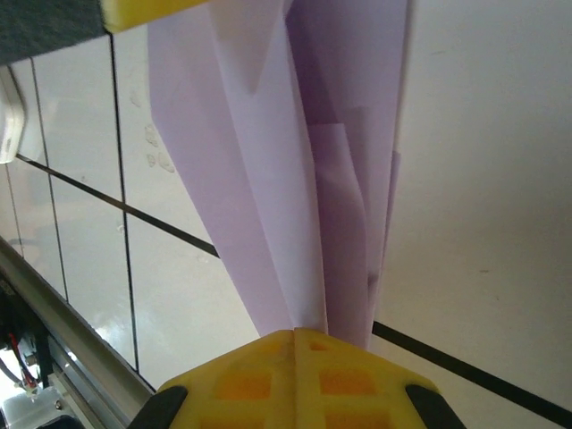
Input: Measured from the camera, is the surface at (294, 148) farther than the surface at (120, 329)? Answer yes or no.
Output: No
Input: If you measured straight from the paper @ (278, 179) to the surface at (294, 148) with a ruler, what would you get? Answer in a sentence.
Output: I'd say 0.9 cm.
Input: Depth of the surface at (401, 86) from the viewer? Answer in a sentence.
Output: The camera is 7.5 cm from the surface at (401, 86).
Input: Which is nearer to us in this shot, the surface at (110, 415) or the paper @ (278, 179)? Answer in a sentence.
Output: The paper @ (278, 179) is nearer.
